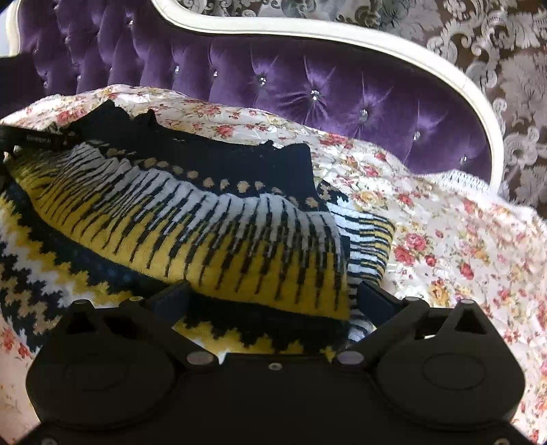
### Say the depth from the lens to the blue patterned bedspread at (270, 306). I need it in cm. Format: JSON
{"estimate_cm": null}

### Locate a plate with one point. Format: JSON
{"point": null}

